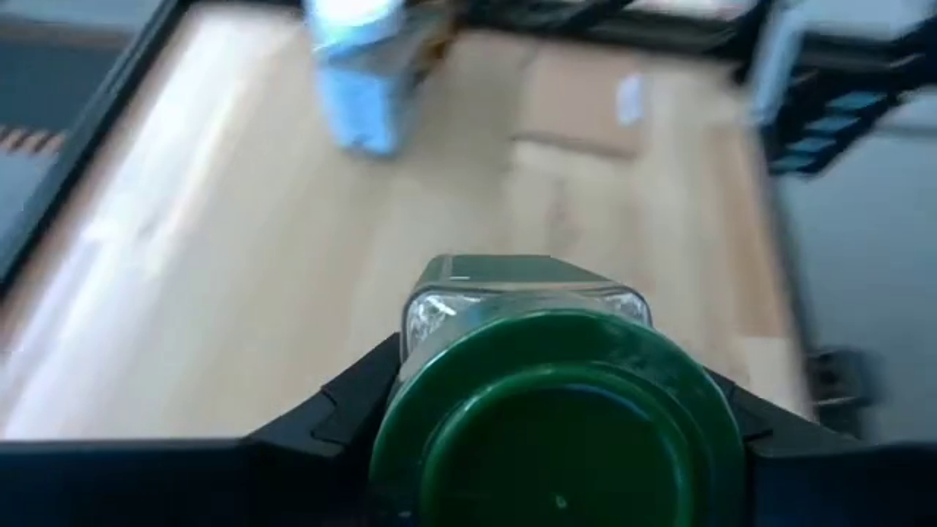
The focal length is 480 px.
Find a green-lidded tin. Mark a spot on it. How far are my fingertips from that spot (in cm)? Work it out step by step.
Where the fingertips would meet: at (515, 350), depth ≈ 11.0 cm
Green-lidded tin: at (558, 425), depth ≈ 6.3 cm
Ahead = object depth − fingertip depth = 6.3 − 11.0 = -4.7 cm
Right of the fingertips ≈ 0.2 cm
Down from the fingertips ≈ 0.2 cm
Distance = √(ahead² + right² + down²) = √((-4.7)² + 0.2² + 0.2²) = 4.7 cm
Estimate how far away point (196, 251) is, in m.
0.295
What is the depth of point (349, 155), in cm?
33.4
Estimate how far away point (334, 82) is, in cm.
27.7
